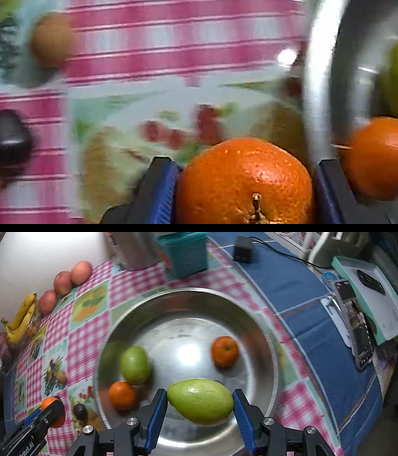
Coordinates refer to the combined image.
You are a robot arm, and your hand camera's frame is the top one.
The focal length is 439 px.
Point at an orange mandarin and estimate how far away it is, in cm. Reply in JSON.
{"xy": [245, 206], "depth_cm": 9.4}
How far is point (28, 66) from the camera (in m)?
0.191
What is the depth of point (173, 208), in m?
0.103
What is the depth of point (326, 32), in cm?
18.4
